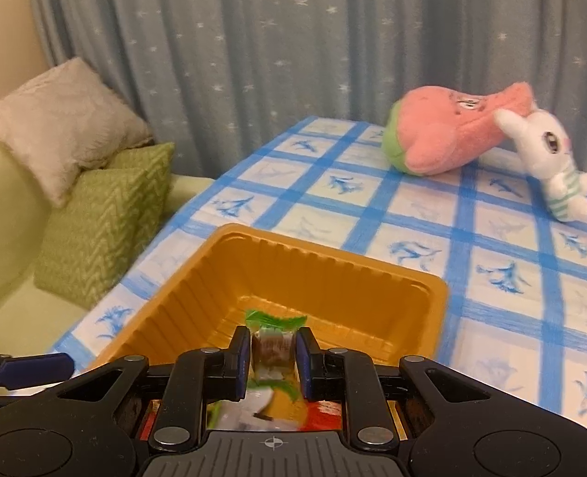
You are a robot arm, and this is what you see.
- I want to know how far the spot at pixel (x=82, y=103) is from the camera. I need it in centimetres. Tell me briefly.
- Maybe 87.7 cm.
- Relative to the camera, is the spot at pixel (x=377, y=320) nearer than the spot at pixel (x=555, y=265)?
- Yes.
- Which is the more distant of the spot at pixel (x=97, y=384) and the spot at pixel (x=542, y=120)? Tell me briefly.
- It's the spot at pixel (x=542, y=120).
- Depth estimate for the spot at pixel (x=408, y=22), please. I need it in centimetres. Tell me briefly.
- That's 57.6 cm.
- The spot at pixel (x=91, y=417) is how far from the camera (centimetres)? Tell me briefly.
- Looks like 5.4 cm.
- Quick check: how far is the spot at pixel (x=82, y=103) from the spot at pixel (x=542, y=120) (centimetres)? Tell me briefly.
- They're about 114.1 cm apart.
